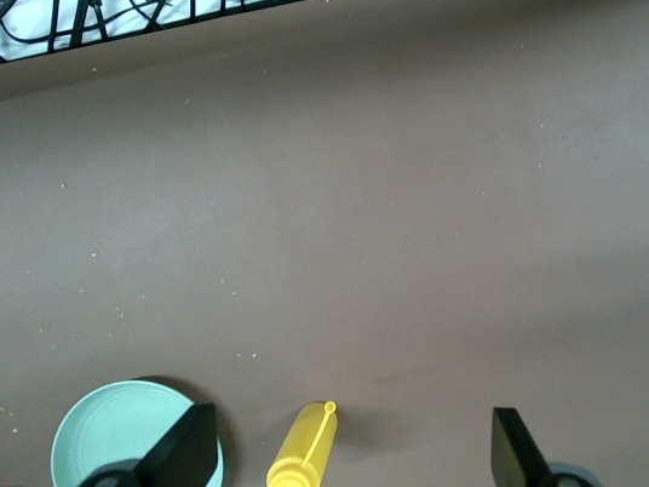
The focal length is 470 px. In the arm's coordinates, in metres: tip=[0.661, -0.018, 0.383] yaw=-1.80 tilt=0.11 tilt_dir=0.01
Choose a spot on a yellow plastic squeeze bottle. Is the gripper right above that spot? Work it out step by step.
Yellow plastic squeeze bottle: pixel (294, 475)
Where the gripper would land: (387, 295)
Gap right in the image ~ -0.078 m
Gap up in the image ~ -0.141 m
Image right, in the arm's axes = (cos(yaw), sin(yaw)) = (cos(-1.80), sin(-1.80)) = (-0.227, -0.974)
Image up, in the arm's axes = (-sin(yaw), cos(yaw)) = (0.974, -0.227)
Move = gap right * image right + gap up * image up = -0.078 * (-0.227, -0.974) + (-0.141) * (0.974, -0.227) = (-0.120, 0.108) m
Goal = tip + move = (0.661, -0.018) + (-0.120, 0.108) = (0.541, 0.090) m
Distance to move = sqrt((-0.120)**2 + 0.108**2) = 0.161 m
Lined up (within 0.02 m)? 0.161 >= 0.02, so no
